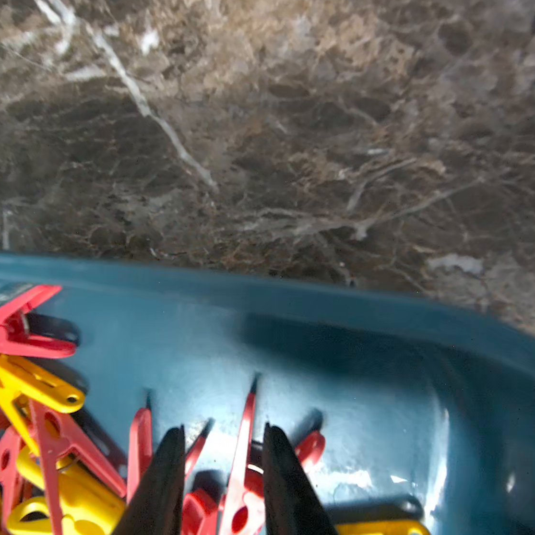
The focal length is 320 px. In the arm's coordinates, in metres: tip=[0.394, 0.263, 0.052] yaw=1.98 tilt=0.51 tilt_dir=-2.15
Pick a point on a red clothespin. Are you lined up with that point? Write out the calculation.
Red clothespin: pixel (245, 433)
Going straight down, the gripper lands at: (247, 390)
Gap right in the picture ≈ -0.001 m
Gap up in the picture ≈ -0.014 m
Picture right, in the arm's axes = (cos(yaw), sin(yaw)) = (cos(1.98), sin(1.98)) = (-0.398, 0.917)
Picture up, in the arm's axes = (-sin(yaw), cos(yaw)) = (-0.917, -0.398)
Move = gap right * picture right + gap up * picture up = -0.001 * (-0.398, 0.917) + (-0.014) * (-0.917, -0.398) = (0.013, 0.005) m
Target = tip + move = (0.394, 0.263) + (0.013, 0.005) = (0.407, 0.268) m
Distance to move = sqrt(0.013^2 + 0.005^2) = 0.014 m
Lined up (within 0.02 m)? 0.014 < 0.02, so yes
